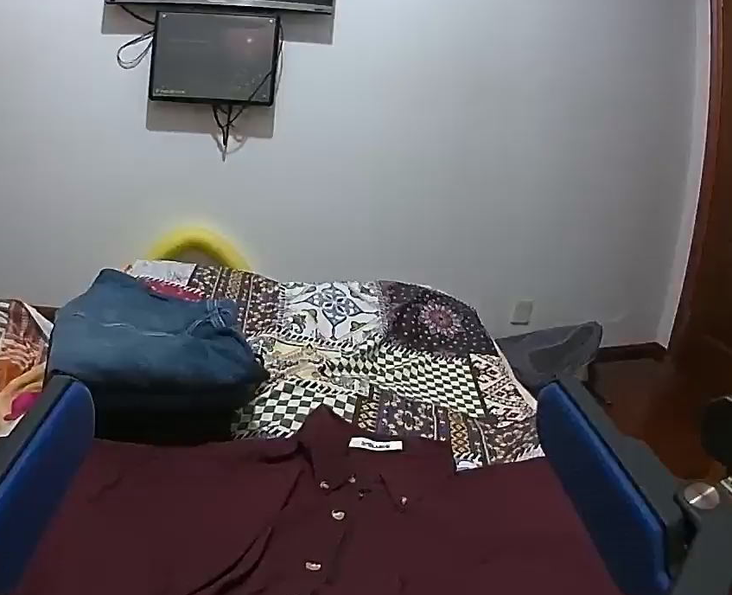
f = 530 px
Guess how far the surface at (9, 62) is from the lens. (in meters) Reply in plain English. -> The camera is separated from the surface at (9, 62) by 1.37 m.
Please tell me the depth of the surface at (122, 302) as seen from the camera. (in meters) Reply in plain English. -> From the viewpoint of this photo, the surface at (122, 302) is 0.67 m away.
What's the camera depth reading for the surface at (550, 65) in meters? Reply in plain English. -> Relative to the camera, the surface at (550, 65) sits at a depth of 1.82 m.
Does the surface at (507, 93) lie farther from the camera than the surface at (644, 201)? -> No.
Depth estimate for the surface at (540, 248), please. (in meters) Reply in plain English. -> From the lens, the surface at (540, 248) is about 2.07 m away.
Give the depth of the surface at (660, 167) relative to the camera. (in meters) Reply in plain English. -> Looking through the camera, the surface at (660, 167) is about 2.10 m away.
